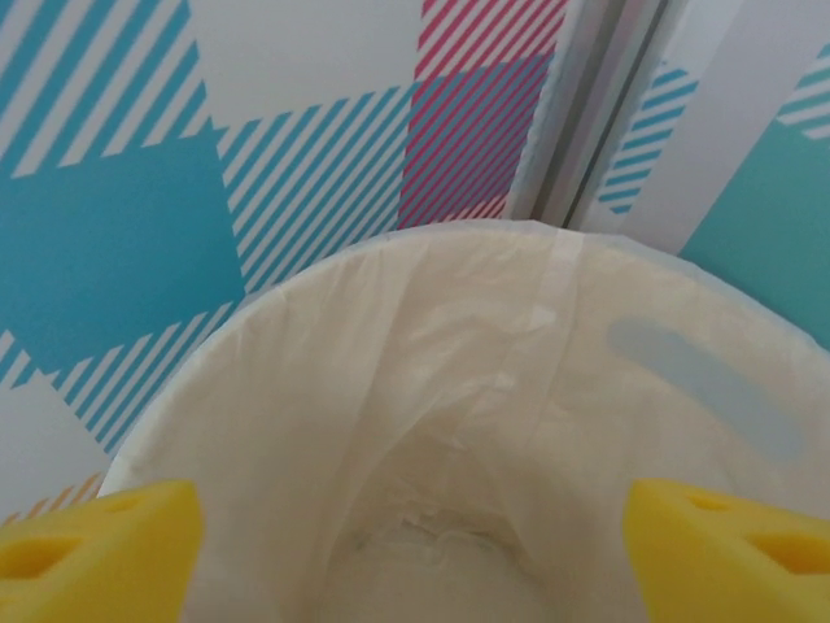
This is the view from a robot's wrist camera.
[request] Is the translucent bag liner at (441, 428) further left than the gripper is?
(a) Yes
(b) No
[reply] (b) No
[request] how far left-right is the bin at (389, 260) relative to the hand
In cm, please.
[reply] Left by 0.8 cm
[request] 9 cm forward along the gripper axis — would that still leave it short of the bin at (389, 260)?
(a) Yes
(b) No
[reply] (a) Yes
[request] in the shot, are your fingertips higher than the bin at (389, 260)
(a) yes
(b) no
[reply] (b) no
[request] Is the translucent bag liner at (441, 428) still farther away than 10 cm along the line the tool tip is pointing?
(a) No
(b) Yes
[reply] (b) Yes
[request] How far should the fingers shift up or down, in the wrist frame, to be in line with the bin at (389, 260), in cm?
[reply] Up by 0.1 cm
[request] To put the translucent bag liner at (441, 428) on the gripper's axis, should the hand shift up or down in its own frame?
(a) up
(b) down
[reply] (b) down
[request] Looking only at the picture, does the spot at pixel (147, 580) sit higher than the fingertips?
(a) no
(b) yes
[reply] (a) no
